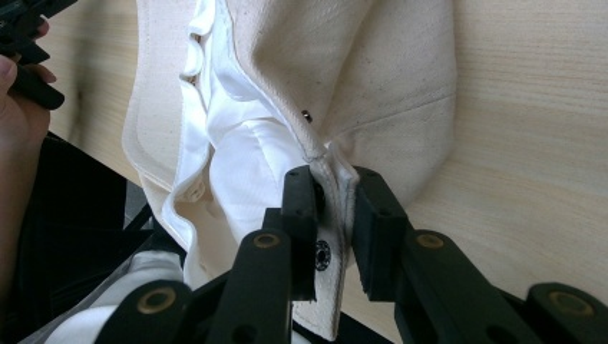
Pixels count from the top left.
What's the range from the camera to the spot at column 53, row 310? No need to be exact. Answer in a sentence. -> The distance between the lens and the spot at column 53, row 310 is 42 centimetres.
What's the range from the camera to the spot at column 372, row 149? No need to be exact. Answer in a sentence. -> The distance between the lens and the spot at column 372, row 149 is 14 centimetres.
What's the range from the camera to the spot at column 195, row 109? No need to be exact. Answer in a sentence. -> The distance between the lens and the spot at column 195, row 109 is 24 centimetres.
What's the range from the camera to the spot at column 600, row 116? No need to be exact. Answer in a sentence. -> The distance between the lens and the spot at column 600, row 116 is 12 centimetres.
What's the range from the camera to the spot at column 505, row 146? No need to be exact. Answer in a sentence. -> The distance between the lens and the spot at column 505, row 146 is 13 centimetres.
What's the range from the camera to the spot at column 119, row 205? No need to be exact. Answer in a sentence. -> The distance between the lens and the spot at column 119, row 205 is 115 centimetres.
